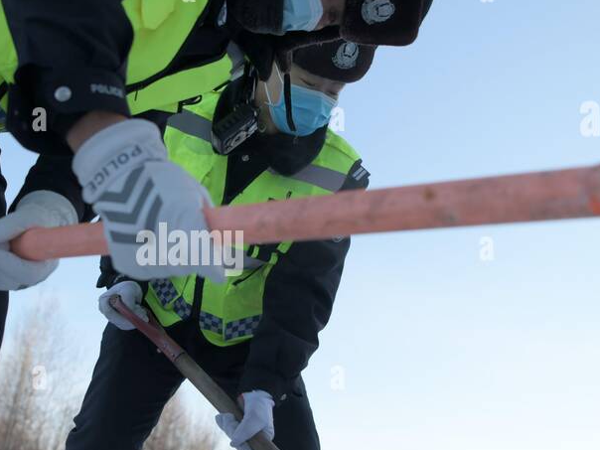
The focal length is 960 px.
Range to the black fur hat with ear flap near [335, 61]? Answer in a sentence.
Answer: Measured from the camera, the black fur hat with ear flap near [335, 61] is 1.91 meters away.
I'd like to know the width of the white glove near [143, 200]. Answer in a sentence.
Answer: The white glove near [143, 200] is approximately 0.11 meters in width.
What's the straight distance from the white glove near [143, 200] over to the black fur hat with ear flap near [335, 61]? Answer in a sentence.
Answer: The white glove near [143, 200] and the black fur hat with ear flap near [335, 61] are 0.93 meters apart.
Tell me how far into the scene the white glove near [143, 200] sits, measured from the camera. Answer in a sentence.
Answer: The distance from the camera to the white glove near [143, 200] is 1.12 meters.
